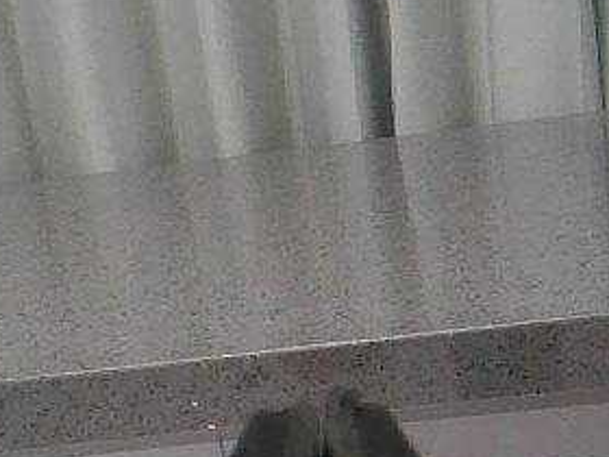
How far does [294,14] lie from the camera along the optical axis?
1.148 metres

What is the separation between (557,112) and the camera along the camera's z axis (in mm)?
1139

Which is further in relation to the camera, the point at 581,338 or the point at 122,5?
the point at 122,5

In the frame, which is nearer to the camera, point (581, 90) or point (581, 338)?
point (581, 338)

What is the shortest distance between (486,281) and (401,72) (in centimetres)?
56.4

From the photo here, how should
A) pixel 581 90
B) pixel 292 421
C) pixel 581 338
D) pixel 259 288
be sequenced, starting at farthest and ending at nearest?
1. pixel 581 90
2. pixel 259 288
3. pixel 581 338
4. pixel 292 421

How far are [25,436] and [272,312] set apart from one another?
0.485 feet

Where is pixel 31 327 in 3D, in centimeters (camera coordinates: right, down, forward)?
(-16.3, 5.9, 64.4)

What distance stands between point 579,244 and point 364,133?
1.731 ft

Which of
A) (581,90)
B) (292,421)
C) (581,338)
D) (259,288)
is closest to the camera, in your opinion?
(292,421)

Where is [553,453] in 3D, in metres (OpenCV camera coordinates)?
(0.127, 0.115, 0.546)

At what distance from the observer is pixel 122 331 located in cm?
60.8

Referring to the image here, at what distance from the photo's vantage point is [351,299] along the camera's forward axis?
60.5cm

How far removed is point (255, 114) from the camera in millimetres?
1161

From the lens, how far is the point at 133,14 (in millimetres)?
1157

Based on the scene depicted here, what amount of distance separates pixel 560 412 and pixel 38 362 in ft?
0.904

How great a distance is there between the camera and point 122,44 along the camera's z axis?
45.48 inches

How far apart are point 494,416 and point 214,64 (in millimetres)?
687

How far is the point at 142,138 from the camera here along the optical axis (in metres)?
1.185

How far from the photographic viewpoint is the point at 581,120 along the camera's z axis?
3.500ft

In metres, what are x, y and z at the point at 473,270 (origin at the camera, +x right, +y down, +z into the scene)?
(0.099, 0.025, 0.627)

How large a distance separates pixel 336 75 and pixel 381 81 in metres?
0.054
